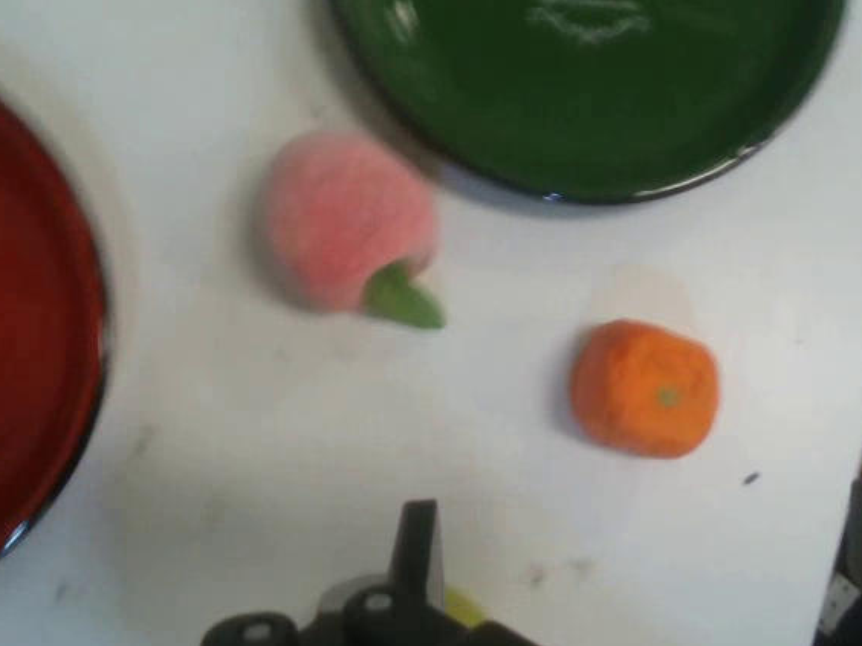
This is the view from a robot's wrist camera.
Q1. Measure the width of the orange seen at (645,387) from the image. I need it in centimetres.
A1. 6.4 cm

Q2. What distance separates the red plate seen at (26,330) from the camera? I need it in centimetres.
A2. 39.3 cm

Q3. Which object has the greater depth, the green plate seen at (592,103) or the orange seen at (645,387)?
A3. the green plate

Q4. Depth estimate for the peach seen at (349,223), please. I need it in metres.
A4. 0.347 m

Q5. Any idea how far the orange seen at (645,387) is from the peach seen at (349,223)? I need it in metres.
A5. 0.130 m

